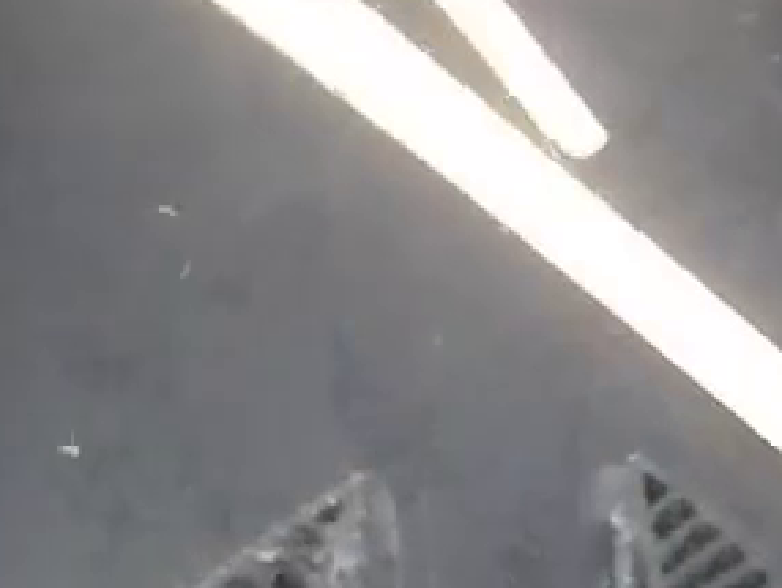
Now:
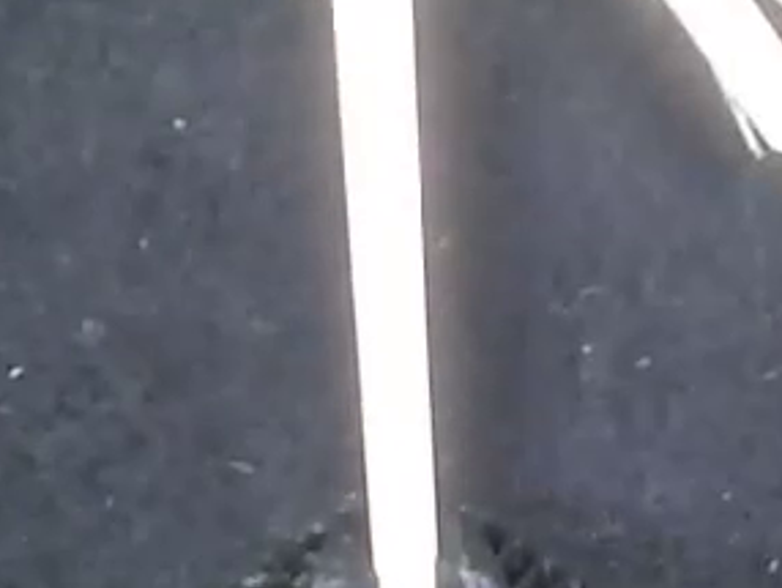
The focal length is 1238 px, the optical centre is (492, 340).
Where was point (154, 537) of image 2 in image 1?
[317, 393]
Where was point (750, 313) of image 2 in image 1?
[699, 157]
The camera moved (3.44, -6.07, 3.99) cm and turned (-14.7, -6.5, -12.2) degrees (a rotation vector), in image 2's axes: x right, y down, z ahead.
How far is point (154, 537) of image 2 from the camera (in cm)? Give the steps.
Match in image 1: (317, 393)
Lens distortion: small
Corrected for the turn = (317, 393) rotated by (14.7, 6.5, 12.2) degrees = (483, 50)
Shift in y = 50 − 537 = -487 px
Pixels from centre = 50 − 340 = -290 px
Depth = (focal length × move down − pixels from centre × move ahead) / shift = (1238 × (-6.07) − (-290) × 3.99) / (-487) = (-7514.66 − (-1157.1)) / (-487) = -6357.56 / (-487) = 13.1 cm
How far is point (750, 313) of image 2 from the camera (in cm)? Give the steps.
Match in image 1: (699, 157)
Lens distortion: small
Corrected for the turn = (699, 157) rotated by (14.7, 6.5, 12.2) degrees = (941, -126)
Shift in y = -126 − 313 = -439 px
Pixels from centre = -126 − 340 = -466 px
Depth = (focal length × move down − pixels from centre × move ahead) / shift = (1238 × (-6.07) − (-466) × 3.99) / (-439) = (-7514.66 − (-1859.34)) / (-439) = -5655.32 / (-439) = 12.9 cm
